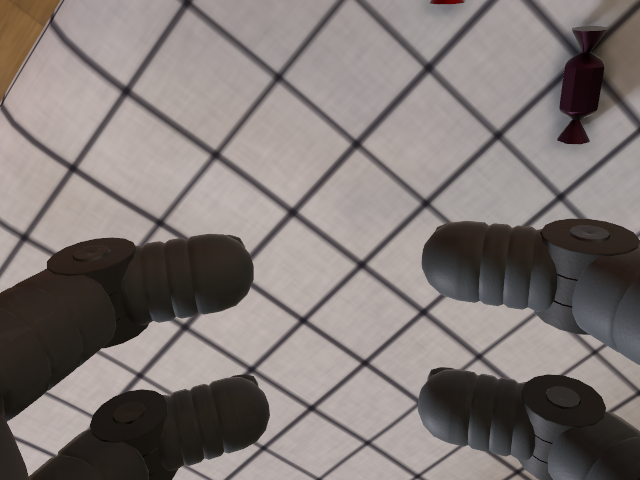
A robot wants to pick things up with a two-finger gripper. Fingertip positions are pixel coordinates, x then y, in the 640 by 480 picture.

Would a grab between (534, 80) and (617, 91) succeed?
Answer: Yes

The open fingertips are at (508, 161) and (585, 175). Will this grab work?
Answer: No

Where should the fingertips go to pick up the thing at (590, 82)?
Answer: [[532, 87], [620, 82]]

